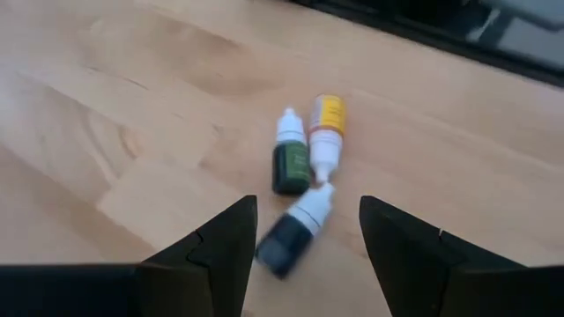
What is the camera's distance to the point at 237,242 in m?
0.079

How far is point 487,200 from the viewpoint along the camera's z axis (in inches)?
6.10

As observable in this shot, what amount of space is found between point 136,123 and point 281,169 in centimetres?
10.6

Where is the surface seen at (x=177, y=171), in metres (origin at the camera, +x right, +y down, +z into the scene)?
(-0.063, 0.006, 0.169)

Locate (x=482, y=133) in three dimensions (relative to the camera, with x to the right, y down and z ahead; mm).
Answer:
(123, -17, 176)

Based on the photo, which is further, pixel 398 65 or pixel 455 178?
pixel 398 65

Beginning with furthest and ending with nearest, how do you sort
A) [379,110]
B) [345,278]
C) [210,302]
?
[379,110] → [345,278] → [210,302]

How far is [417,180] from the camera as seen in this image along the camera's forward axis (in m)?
0.162

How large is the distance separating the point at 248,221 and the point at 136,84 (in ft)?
0.536

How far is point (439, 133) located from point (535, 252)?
0.078 meters

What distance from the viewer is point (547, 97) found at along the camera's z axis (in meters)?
0.187

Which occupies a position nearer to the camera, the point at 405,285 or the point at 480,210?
the point at 405,285

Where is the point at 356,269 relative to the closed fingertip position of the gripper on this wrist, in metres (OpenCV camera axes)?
(0.025, 0.034, 0.031)

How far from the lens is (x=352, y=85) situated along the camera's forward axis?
0.645ft

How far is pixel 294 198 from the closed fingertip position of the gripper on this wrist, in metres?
0.048

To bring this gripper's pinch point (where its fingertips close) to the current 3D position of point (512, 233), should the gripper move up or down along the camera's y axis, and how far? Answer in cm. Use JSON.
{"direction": "down", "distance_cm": 1.9}

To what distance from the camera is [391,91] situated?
0.635 feet

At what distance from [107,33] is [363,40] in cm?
20.5

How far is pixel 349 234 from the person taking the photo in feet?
0.487

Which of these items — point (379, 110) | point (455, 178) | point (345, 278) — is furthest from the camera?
point (379, 110)

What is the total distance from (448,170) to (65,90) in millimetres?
260

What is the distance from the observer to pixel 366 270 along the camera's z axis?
0.458ft

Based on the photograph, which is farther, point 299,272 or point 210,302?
point 299,272

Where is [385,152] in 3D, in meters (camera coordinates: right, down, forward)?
(0.061, -0.005, 0.171)

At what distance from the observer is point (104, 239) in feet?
0.494

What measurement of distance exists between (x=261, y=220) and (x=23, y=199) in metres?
0.139

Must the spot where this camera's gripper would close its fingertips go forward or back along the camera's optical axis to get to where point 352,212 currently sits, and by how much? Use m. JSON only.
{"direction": "forward", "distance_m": 0.044}
